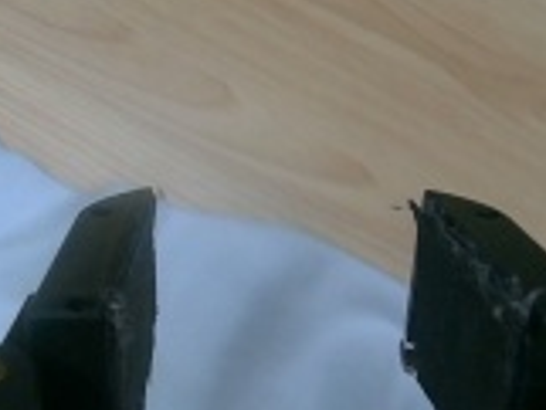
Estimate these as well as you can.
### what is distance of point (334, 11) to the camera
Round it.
About 25 centimetres

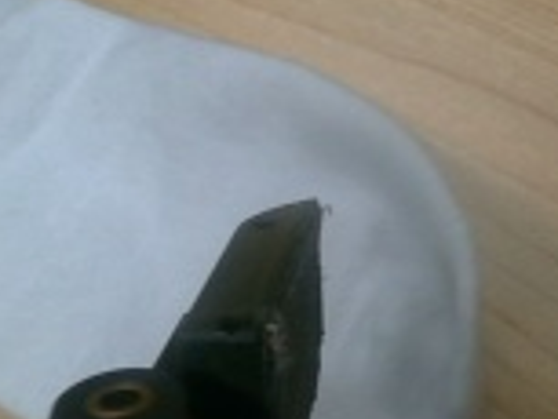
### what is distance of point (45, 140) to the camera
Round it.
About 18 centimetres

